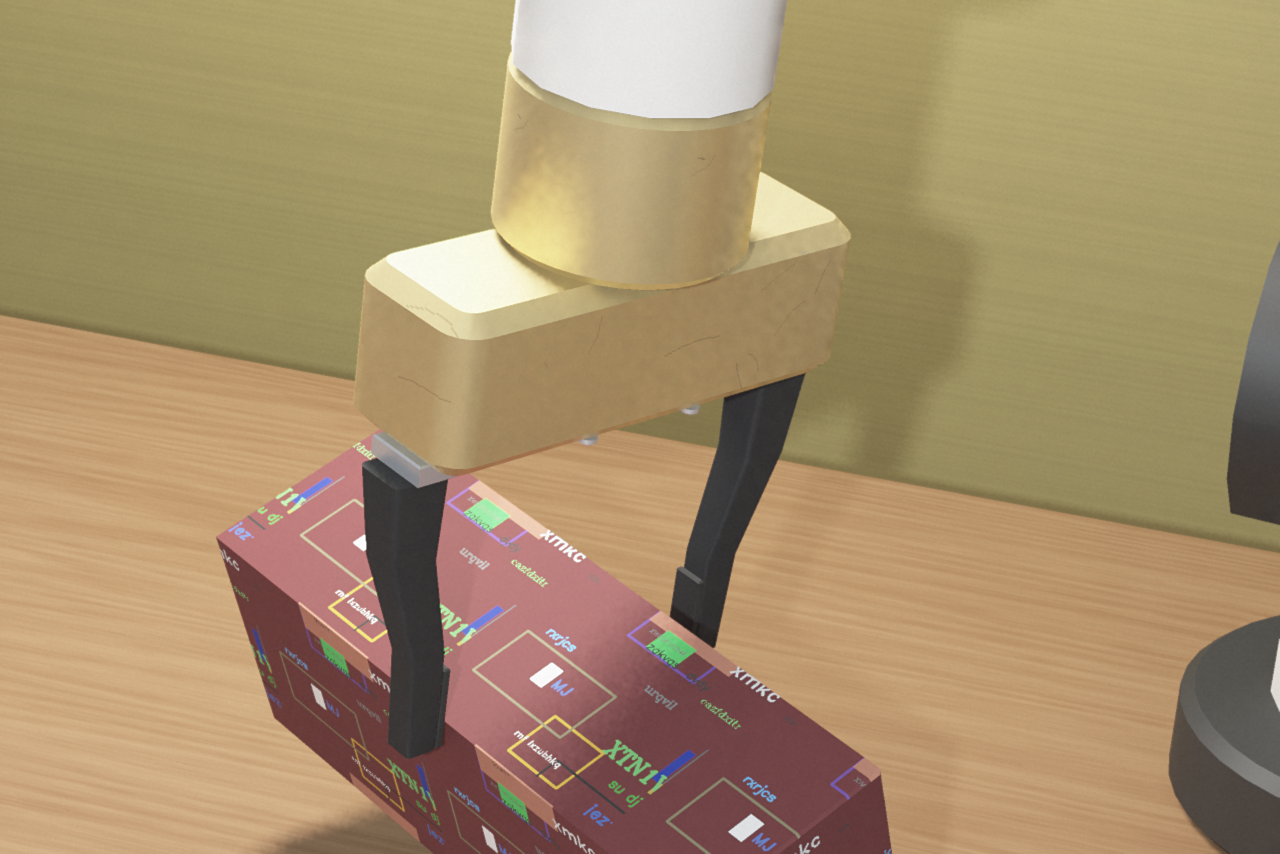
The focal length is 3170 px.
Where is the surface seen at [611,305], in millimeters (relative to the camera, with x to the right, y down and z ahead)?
(-7, -29, 761)

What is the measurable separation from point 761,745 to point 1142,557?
0.381 metres

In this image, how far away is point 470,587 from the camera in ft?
2.795

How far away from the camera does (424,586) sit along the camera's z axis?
78.6cm

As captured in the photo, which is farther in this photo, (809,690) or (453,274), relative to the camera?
(809,690)

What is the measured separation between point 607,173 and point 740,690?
0.147 metres

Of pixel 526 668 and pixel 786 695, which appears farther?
pixel 786 695

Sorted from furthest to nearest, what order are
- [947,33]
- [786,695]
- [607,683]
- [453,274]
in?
1. [947,33]
2. [786,695]
3. [607,683]
4. [453,274]

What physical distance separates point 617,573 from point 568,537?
0.101 ft

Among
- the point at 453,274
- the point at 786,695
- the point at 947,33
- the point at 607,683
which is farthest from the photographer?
the point at 947,33

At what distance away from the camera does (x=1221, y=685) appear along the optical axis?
990 mm

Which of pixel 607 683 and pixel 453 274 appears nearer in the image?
pixel 453 274

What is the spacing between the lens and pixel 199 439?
3.874 ft

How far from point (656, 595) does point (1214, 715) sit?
0.693 ft

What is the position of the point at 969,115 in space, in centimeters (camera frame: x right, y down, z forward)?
(13.4, -12.7, 129.2)

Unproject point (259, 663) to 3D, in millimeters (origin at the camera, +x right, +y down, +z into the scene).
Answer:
(-110, 68, 913)

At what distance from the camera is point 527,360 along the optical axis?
75.0 centimetres

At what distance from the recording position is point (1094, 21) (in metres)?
1.261

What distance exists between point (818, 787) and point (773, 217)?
14.5cm

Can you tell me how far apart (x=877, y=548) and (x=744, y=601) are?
0.219 feet

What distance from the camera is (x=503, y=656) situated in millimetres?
831

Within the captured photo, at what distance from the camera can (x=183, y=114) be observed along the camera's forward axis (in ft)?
4.585

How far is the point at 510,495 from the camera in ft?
3.790
